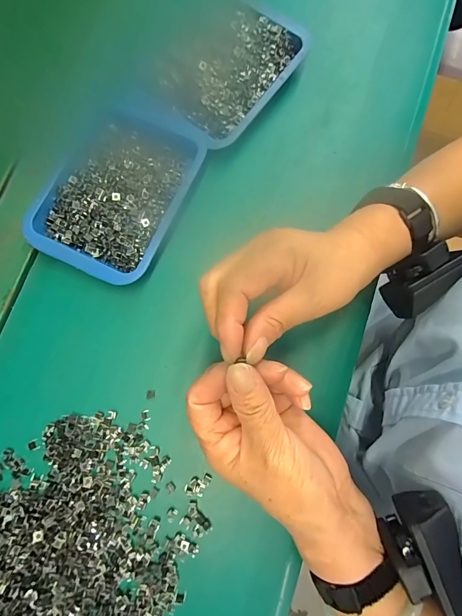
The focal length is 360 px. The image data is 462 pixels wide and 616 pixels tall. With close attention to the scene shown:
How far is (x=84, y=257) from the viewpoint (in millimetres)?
308

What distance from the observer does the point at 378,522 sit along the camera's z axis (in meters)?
0.24

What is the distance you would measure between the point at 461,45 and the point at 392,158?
1320 millimetres

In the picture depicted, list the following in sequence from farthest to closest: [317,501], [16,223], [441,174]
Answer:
[16,223]
[441,174]
[317,501]

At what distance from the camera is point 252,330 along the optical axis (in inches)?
8.09

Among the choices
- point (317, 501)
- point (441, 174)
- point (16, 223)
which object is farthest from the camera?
point (16, 223)

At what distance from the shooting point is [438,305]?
0.913 ft

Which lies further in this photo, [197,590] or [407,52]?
[407,52]

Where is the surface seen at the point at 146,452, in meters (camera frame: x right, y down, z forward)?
(-0.069, 0.118, 0.295)

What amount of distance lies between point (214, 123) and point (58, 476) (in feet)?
1.08

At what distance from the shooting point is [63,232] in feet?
1.06

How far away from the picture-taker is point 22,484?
0.956 ft

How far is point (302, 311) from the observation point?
0.21 m

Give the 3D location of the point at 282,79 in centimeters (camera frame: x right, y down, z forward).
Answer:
(4.8, -21.4, 33.7)

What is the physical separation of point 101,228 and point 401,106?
30.5 centimetres

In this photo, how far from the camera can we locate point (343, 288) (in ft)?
0.73

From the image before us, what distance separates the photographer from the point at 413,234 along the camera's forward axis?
261mm

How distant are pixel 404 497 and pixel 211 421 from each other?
5.36 inches

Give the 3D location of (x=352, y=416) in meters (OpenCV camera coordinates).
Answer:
(0.127, 0.113, 0.377)

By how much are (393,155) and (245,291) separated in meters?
0.24

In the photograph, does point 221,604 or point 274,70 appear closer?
point 221,604
